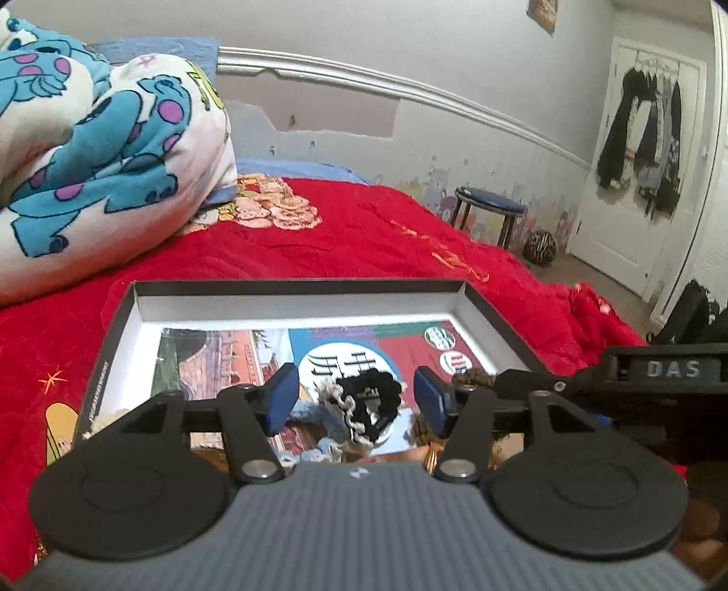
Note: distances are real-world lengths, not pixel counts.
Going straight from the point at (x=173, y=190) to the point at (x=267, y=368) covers 24 cm.
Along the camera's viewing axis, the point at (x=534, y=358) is 25 cm out.
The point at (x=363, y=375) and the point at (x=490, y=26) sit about 179 cm from each other.
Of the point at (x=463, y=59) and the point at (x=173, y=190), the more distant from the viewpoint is the point at (x=463, y=59).
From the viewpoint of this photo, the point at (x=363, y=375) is 23 cm away.
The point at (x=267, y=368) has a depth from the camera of 24 cm.
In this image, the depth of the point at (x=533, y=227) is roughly 214 cm.
